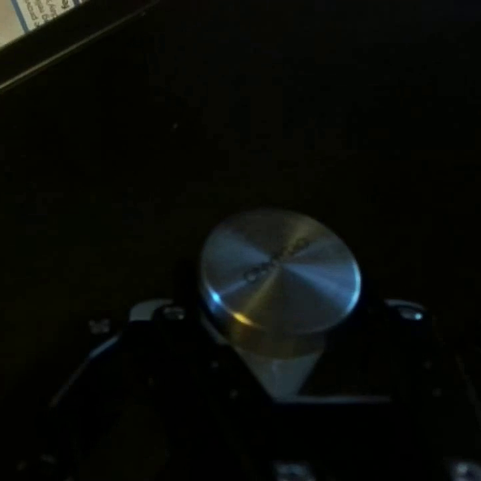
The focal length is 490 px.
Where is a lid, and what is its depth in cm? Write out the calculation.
Position in the image: (279, 274)
Opposite edges: (204, 247), (329, 332)
Size in pixels = sqrt((329 - 204)^2 + (332 - 247)^2) = 151 px
Real size ≈ 4.0 cm
Distance from the camera = focal length * real size / size in pixels = 490 * 4.0 / 151 = 13.0 cm
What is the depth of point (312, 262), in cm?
13.5
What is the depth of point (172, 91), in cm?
24.5
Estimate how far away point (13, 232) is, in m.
0.258
